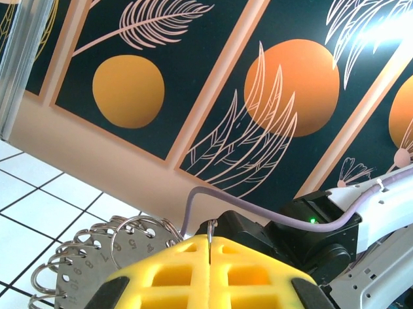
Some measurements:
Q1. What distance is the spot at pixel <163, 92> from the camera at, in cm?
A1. 62.9 centimeters

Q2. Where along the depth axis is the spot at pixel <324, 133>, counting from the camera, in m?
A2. 0.647 meters

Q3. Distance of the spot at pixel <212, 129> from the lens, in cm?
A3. 65.2 centimeters

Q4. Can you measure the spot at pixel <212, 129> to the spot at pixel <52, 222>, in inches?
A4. 15.6 inches

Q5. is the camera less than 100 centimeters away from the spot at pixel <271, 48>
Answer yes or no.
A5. yes

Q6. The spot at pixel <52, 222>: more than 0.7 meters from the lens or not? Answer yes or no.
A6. no

